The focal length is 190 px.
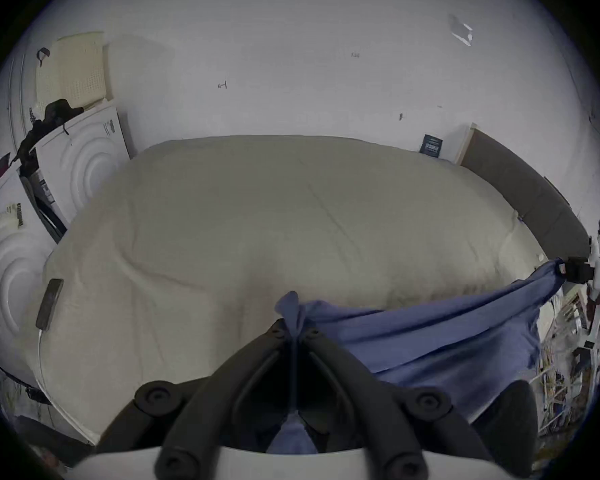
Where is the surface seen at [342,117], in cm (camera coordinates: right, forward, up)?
(23.2, 88.9, 66.7)

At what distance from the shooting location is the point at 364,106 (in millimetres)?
843

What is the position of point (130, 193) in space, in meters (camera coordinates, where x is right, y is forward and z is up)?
(-0.545, 0.446, 0.152)

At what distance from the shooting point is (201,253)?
0.320 meters

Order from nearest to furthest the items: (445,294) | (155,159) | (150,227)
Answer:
(445,294) → (150,227) → (155,159)

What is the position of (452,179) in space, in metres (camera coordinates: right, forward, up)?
(0.774, 0.741, 0.308)

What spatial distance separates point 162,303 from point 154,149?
3.049 ft

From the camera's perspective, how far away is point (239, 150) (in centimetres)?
69.0

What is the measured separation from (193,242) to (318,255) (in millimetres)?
240

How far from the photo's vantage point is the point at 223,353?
21.4 centimetres

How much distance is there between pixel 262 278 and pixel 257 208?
182 millimetres

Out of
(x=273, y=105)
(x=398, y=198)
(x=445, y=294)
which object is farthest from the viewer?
(x=273, y=105)

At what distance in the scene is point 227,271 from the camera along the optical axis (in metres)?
0.299

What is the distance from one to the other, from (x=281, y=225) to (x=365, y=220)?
0.190 m

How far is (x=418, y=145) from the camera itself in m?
1.008

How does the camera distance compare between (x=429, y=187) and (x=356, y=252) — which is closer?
(x=356, y=252)

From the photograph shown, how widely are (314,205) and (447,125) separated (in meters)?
1.264

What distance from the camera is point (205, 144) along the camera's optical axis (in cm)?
75.5

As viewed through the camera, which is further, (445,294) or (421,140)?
(421,140)

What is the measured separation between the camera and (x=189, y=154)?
0.656 meters

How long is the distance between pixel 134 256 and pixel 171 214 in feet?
0.447

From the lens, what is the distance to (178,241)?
0.334 meters

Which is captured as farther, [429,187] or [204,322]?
[429,187]
